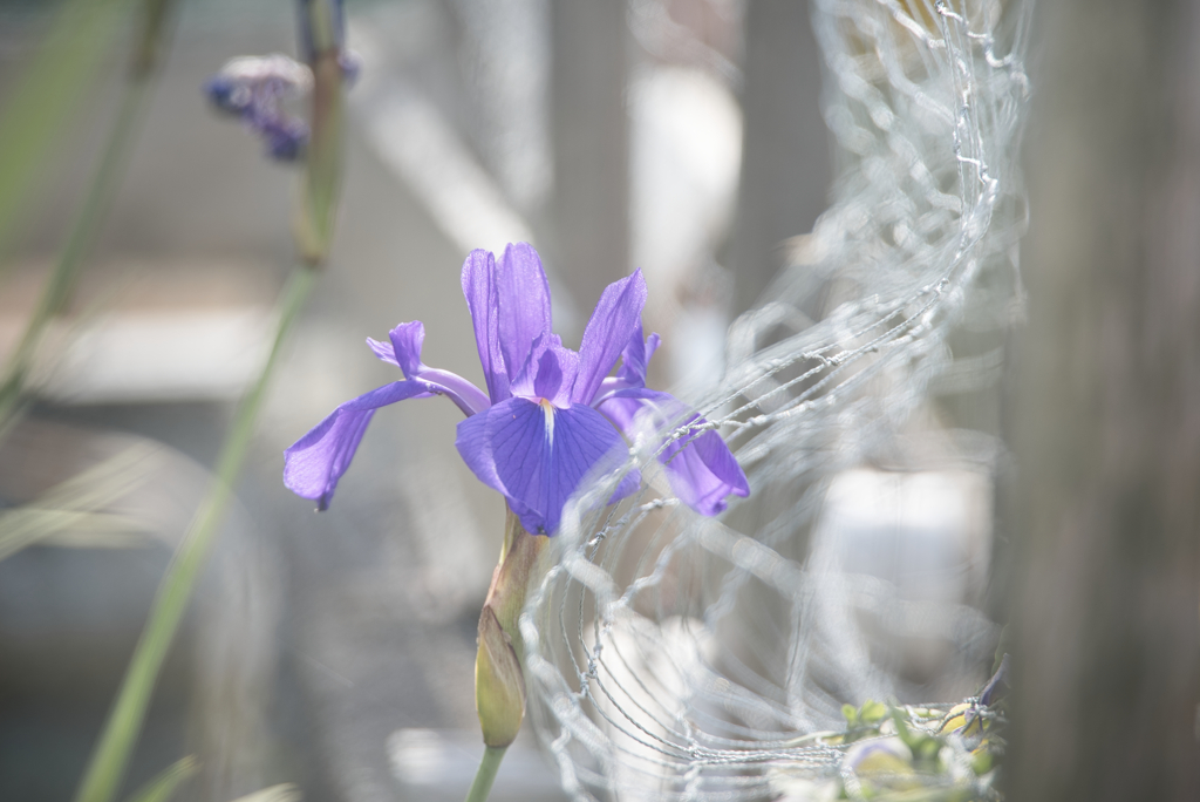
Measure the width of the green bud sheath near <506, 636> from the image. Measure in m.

0.007m

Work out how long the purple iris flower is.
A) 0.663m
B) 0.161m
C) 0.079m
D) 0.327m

C

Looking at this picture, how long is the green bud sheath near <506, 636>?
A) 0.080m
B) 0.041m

B

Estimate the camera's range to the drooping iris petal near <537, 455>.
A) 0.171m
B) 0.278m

A

